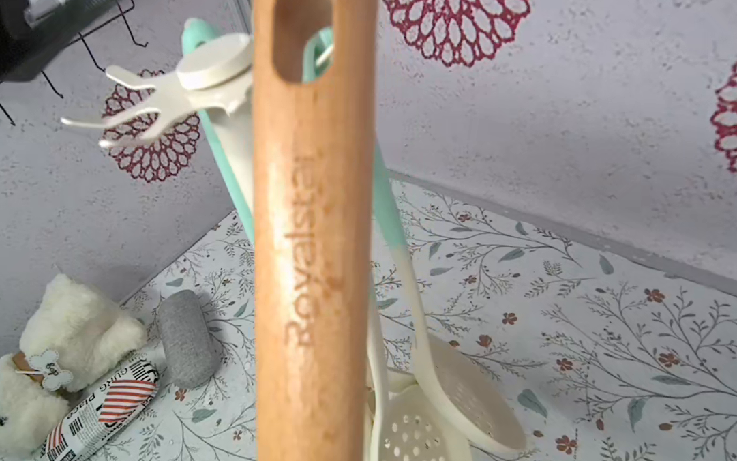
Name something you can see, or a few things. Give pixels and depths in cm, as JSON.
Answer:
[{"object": "skimmer", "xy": [311, 303], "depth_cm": 6.8}]

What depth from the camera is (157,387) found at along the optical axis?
0.549 m

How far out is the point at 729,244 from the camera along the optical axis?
0.552 meters

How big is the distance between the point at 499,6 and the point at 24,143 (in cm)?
64.8

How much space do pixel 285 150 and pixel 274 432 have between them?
4.1cm

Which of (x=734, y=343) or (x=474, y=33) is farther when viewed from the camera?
(x=474, y=33)

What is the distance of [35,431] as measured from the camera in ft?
1.652

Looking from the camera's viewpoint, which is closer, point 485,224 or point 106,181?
point 485,224

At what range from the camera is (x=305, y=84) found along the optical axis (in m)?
0.067

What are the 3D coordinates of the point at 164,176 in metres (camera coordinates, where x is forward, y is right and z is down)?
(0.794, -0.370, -0.090)

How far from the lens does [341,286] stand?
69 millimetres

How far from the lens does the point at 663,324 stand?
51.1 centimetres

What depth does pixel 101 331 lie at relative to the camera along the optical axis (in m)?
0.586

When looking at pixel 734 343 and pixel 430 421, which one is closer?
pixel 430 421

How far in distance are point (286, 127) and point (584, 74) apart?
55.4 centimetres

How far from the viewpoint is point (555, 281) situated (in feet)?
1.892

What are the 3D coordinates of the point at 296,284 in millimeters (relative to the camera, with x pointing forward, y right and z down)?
(68, -11, 8)

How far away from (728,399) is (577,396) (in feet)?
0.392
